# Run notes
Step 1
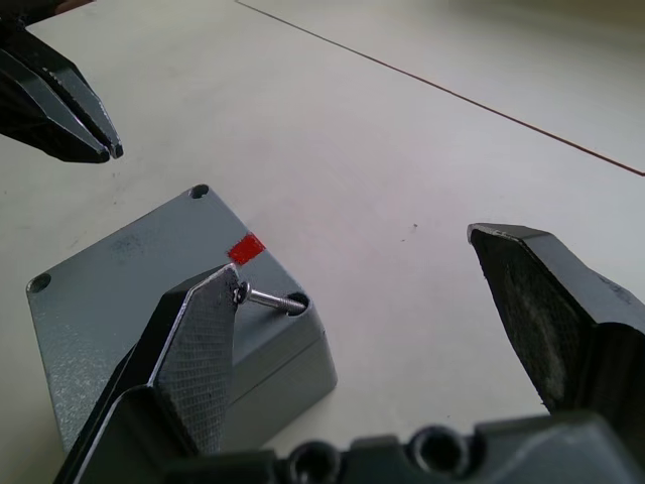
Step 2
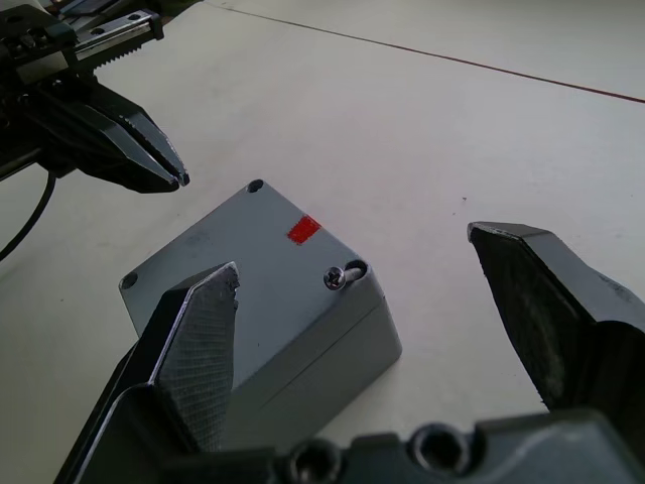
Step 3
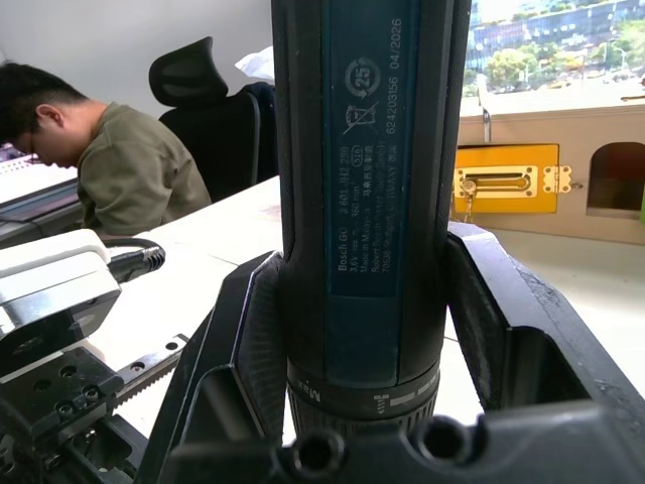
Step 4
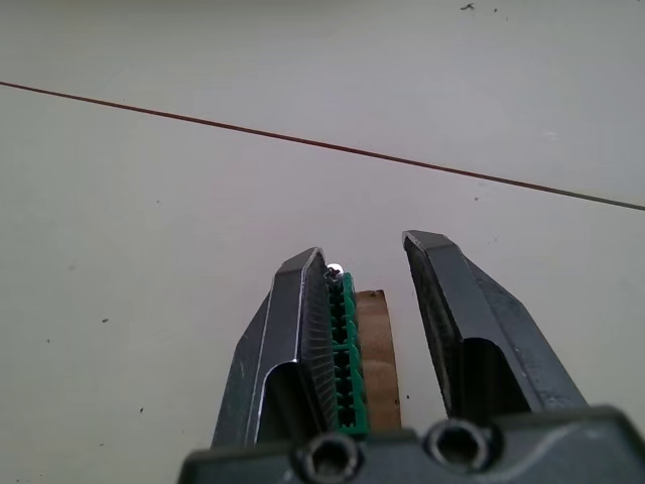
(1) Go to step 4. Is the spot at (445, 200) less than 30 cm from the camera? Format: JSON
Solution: {"value": true}
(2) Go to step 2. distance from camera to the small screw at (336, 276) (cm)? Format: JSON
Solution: {"value_cm": 12.2}
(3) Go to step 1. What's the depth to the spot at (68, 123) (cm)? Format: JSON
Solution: {"value_cm": 11.4}
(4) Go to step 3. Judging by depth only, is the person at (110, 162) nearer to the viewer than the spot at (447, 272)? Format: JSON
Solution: {"value": false}
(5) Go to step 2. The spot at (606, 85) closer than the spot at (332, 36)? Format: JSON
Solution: {"value": true}
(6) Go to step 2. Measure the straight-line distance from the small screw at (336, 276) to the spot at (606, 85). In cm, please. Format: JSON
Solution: {"value_cm": 20.7}
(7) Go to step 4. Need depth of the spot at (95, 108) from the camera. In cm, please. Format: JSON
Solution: {"value_cm": 16.5}
